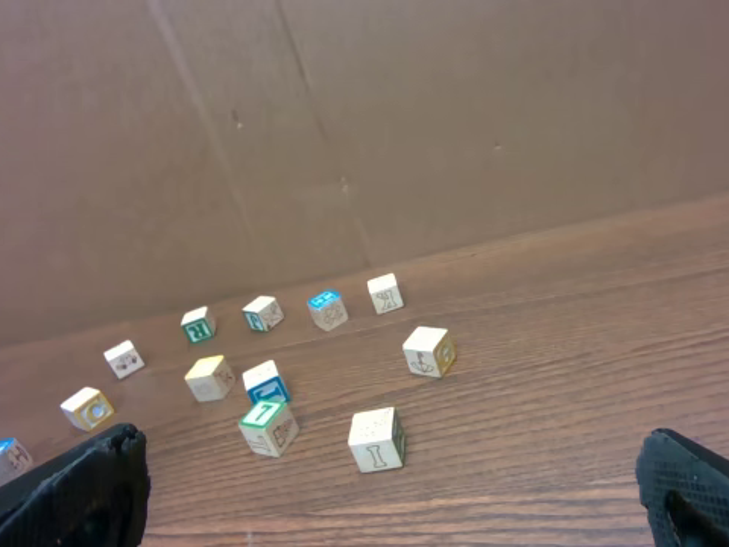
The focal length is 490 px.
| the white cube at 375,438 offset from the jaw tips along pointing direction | 7.0 in. |
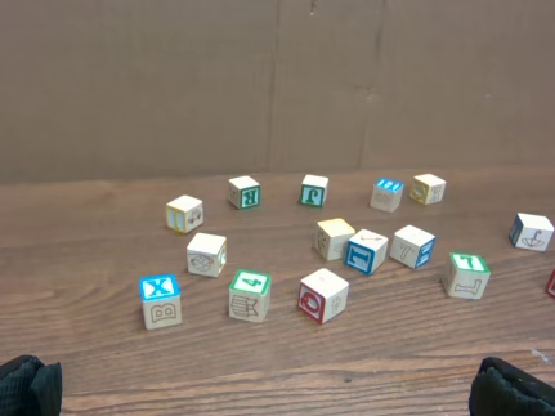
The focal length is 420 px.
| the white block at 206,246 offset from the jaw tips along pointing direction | 11.1 in. |
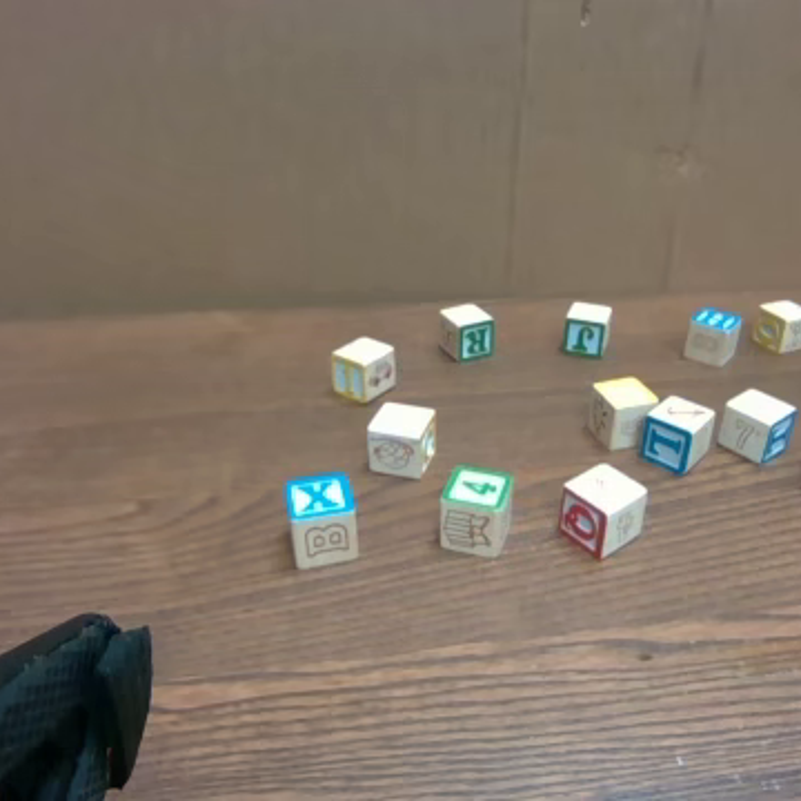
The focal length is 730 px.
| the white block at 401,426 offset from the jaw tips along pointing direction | 11.1 in. |
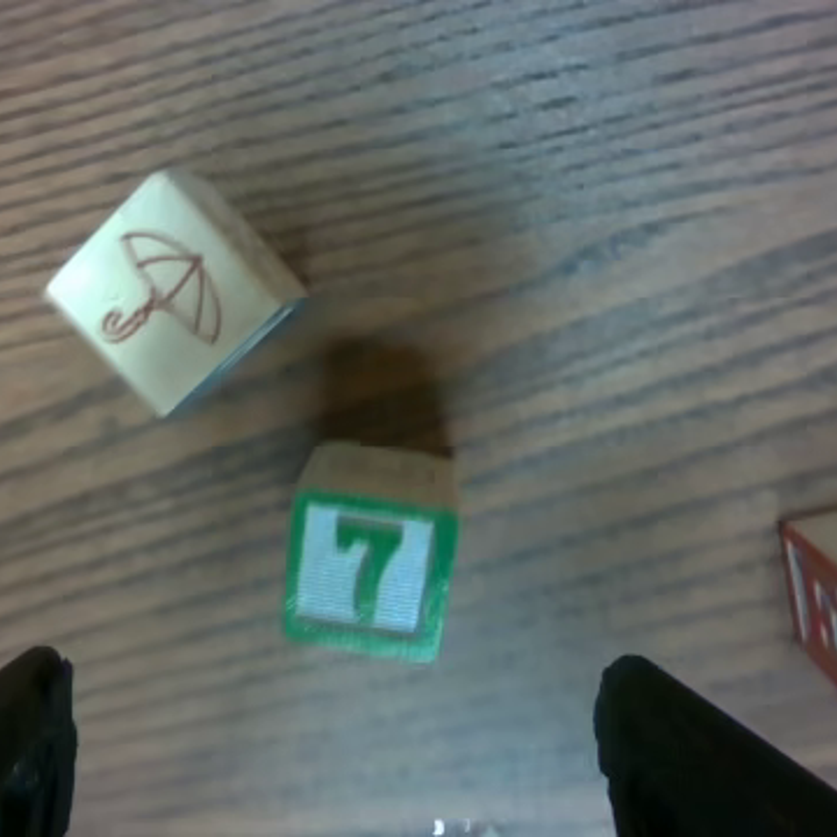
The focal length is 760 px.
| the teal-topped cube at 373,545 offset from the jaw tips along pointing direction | 1.5 in. |
